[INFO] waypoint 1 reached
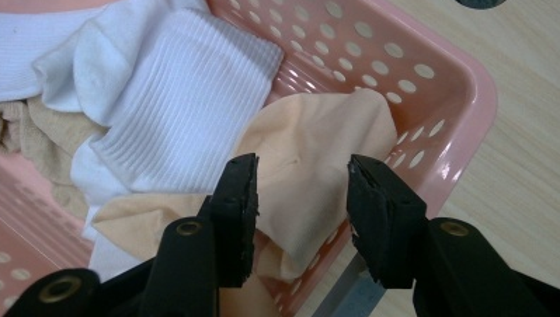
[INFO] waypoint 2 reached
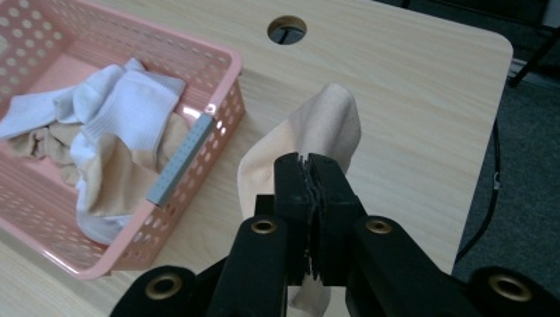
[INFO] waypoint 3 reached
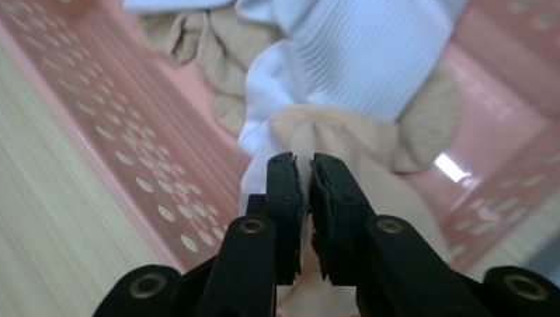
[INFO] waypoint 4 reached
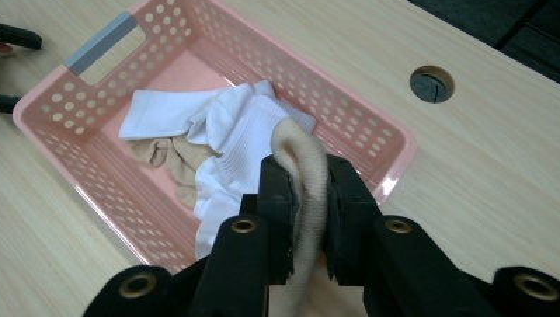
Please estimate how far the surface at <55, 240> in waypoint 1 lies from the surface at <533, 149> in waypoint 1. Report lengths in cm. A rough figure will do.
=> As the crow flies, the surface at <55, 240> in waypoint 1 to the surface at <533, 149> in waypoint 1 is 30 cm.
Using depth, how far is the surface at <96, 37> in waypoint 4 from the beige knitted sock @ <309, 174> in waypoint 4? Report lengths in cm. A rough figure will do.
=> Measured point to point, the surface at <96, 37> in waypoint 4 and the beige knitted sock @ <309, 174> in waypoint 4 are 29 cm apart.
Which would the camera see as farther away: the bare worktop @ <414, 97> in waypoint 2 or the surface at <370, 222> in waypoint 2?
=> Of the bare worktop @ <414, 97> in waypoint 2 and the surface at <370, 222> in waypoint 2, the one sitting further away is the bare worktop @ <414, 97> in waypoint 2.
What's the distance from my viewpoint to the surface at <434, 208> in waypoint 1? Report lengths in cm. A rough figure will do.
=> The distance between the lens and the surface at <434, 208> in waypoint 1 is 11 cm.
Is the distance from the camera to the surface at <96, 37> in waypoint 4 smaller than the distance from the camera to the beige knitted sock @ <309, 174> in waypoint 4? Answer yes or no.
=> No.
